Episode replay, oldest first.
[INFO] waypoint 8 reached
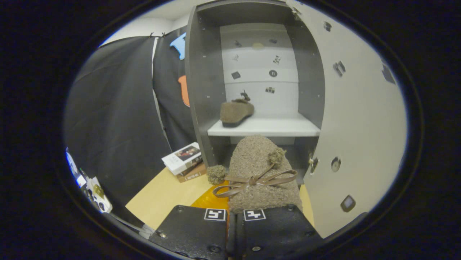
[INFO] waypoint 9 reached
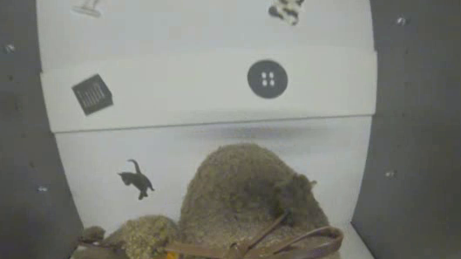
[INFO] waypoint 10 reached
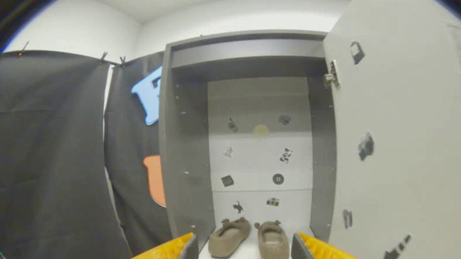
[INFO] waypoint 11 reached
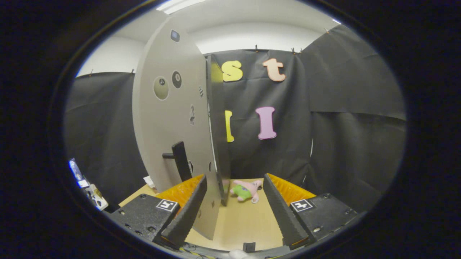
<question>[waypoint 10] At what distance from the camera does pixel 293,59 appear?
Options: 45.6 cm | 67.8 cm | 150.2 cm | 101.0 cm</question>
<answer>45.6 cm</answer>
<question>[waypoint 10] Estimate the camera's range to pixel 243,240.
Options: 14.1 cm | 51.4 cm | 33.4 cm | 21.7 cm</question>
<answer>51.4 cm</answer>
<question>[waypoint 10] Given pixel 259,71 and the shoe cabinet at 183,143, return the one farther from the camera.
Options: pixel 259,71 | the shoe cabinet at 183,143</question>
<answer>pixel 259,71</answer>
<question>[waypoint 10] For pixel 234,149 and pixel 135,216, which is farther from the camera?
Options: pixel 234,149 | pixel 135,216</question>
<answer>pixel 135,216</answer>
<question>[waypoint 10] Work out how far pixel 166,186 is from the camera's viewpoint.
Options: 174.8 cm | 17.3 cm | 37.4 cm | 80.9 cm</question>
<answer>37.4 cm</answer>
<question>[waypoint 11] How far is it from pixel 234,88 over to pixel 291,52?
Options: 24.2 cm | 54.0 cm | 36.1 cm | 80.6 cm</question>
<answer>80.6 cm</answer>
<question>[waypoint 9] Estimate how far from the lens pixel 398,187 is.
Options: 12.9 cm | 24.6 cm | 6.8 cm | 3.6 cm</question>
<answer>24.6 cm</answer>
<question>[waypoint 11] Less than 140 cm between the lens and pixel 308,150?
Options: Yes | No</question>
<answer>Yes</answer>
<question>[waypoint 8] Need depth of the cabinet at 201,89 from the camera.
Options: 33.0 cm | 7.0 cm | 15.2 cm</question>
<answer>33.0 cm</answer>
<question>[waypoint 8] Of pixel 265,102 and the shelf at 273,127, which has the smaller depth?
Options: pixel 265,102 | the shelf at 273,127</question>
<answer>the shelf at 273,127</answer>
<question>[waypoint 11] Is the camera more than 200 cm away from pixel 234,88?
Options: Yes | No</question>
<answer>No</answer>
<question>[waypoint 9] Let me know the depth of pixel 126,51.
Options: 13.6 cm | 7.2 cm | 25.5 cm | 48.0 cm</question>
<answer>25.5 cm</answer>
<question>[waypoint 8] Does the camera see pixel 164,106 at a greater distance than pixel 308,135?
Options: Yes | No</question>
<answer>Yes</answer>
